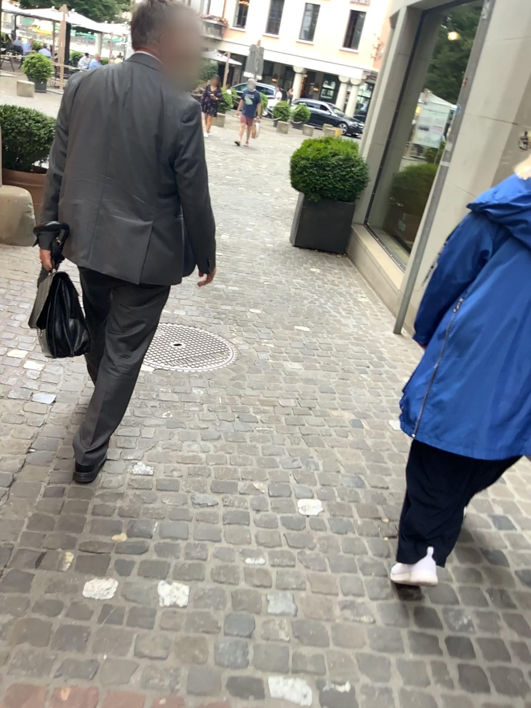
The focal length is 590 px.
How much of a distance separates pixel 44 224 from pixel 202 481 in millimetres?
1114

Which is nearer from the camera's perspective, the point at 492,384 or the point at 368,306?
the point at 492,384

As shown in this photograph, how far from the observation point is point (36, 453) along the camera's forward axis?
228 cm

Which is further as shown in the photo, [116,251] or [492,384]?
[116,251]

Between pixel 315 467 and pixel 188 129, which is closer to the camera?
pixel 188 129

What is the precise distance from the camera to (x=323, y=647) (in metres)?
1.65

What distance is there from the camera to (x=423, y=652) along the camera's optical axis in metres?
1.69

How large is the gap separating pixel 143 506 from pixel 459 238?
4.58 ft

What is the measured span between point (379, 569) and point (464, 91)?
328cm

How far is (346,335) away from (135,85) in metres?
2.61

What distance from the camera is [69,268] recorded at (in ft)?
6.68

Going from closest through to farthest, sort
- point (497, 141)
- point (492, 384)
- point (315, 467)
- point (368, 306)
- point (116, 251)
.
point (492, 384) < point (116, 251) < point (315, 467) < point (497, 141) < point (368, 306)

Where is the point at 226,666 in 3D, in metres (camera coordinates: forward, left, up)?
(1.55, 0.10, -0.85)

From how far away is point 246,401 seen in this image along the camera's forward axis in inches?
117

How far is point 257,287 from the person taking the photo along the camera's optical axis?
193 inches

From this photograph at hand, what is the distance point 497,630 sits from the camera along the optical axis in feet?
5.94

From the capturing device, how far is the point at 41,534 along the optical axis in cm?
189

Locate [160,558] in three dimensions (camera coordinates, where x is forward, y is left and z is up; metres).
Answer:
(1.87, 0.33, -0.68)

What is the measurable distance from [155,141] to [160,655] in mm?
1504

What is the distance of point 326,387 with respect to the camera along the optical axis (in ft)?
10.7

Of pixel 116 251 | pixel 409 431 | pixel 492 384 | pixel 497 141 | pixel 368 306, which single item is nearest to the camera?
pixel 492 384

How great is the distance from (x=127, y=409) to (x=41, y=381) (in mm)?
454

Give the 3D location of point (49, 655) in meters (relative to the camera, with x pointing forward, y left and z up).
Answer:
(1.50, 0.55, -0.79)
